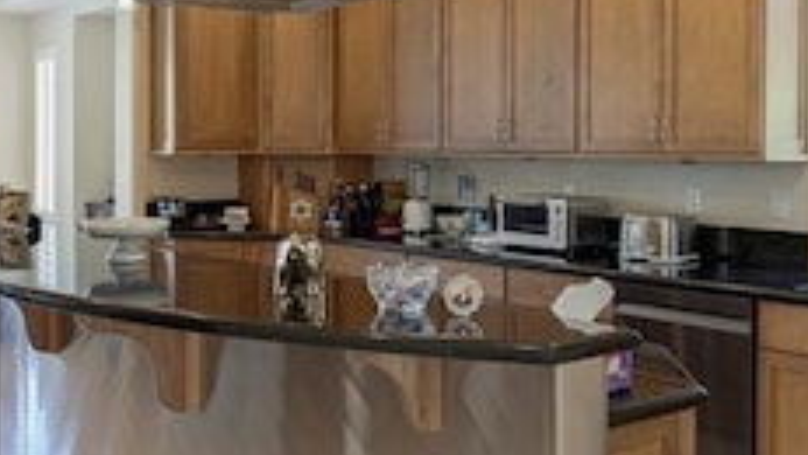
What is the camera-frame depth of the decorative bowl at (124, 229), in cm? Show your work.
Opposite edges: (80, 227), (168, 227)
Actual size across the view ≈ 32.2 cm
Size in pixels = 168 - 80 = 88 px
Focal length ≈ 1050 px
Depth = focal length · actual size / size in pixels = 1050 · 32.2 / 88 = 384.2 cm
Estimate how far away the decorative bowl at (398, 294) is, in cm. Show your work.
Opposite edges: (365, 280), (441, 280)
Actual size across the view ≈ 16.7 cm
Size in pixels = 441 - 365 = 76 px
Depth = focal length · actual size / size in pixels = 1050 · 16.7 / 76 = 230.7 cm
